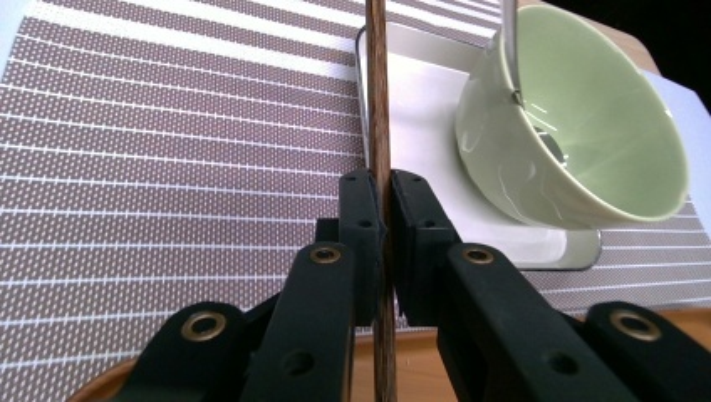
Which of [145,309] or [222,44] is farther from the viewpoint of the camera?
[222,44]

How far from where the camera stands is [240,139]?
0.556ft

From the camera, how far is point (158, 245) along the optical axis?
0.456ft

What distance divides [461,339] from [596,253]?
6.97 inches

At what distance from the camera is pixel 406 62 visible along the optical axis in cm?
23.3

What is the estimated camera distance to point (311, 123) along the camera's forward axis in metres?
0.189

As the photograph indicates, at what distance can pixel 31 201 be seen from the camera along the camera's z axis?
129 millimetres

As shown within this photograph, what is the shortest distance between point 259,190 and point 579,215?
0.141 meters

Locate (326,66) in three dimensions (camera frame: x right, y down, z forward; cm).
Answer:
(-1.7, -7.8, 20.9)

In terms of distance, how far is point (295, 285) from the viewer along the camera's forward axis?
0.064 m

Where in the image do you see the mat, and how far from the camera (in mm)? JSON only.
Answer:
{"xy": [168, 168], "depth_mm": 151}

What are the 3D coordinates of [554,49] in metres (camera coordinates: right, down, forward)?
(0.115, -0.088, 0.209)

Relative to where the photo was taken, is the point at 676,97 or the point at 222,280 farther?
the point at 676,97

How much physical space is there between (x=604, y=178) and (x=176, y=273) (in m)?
0.231

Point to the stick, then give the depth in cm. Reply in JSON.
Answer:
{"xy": [379, 126], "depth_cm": 10.8}

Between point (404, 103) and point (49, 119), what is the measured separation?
6.69 inches

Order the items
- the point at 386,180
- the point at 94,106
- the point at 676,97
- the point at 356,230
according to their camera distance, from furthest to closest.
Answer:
the point at 676,97 → the point at 94,106 → the point at 386,180 → the point at 356,230

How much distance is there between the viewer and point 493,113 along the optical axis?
160 millimetres

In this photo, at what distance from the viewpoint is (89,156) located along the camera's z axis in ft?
0.465
